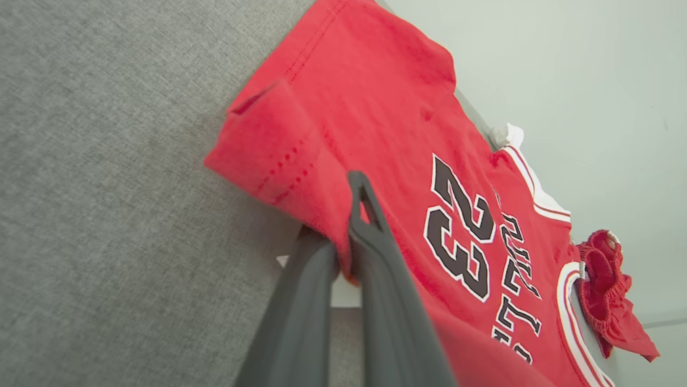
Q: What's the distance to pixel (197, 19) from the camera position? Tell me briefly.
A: Roughly 14.1 cm.
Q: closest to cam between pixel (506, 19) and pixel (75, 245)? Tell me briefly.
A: Going with pixel (75, 245).
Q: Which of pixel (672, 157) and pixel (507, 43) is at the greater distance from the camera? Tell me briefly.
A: pixel (672, 157)
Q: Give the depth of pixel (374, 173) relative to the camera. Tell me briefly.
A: About 19.5 cm from the camera.
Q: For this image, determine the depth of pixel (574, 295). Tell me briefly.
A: 41.2 cm from the camera.
